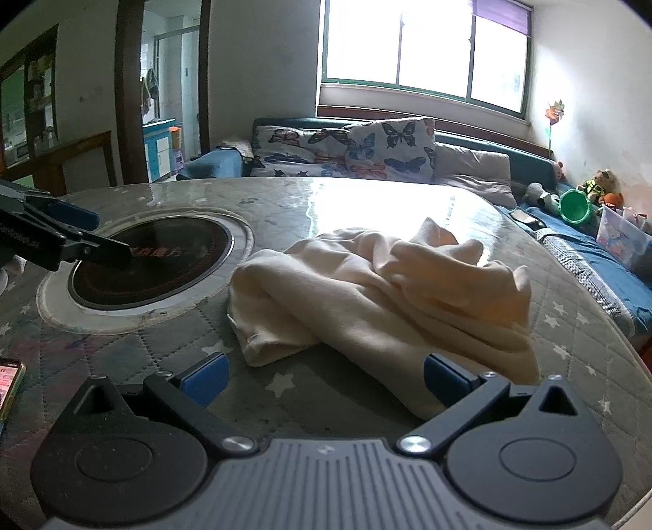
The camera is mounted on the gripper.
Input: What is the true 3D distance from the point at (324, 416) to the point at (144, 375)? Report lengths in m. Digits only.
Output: 0.135
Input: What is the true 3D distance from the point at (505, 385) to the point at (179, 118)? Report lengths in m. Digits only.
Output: 4.524
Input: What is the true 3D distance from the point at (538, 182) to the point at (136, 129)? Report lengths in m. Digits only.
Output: 3.204
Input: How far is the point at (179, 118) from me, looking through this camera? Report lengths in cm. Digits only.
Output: 337.4
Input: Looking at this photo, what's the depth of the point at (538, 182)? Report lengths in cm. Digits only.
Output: 177.0
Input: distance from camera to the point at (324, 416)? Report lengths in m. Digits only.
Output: 0.177
